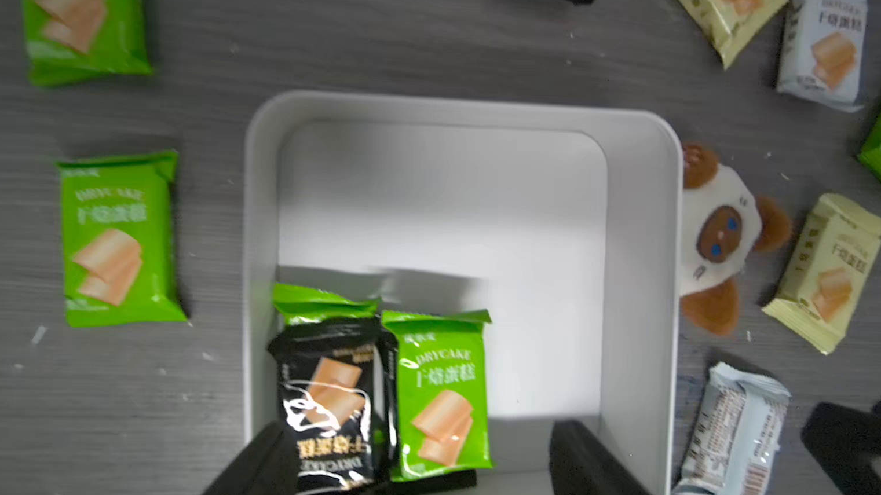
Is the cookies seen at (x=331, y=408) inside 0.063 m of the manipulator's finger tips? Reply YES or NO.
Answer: NO.
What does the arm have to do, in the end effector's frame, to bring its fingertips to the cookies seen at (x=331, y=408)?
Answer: Left 0.035 m, down 0.057 m and forward 0.059 m.
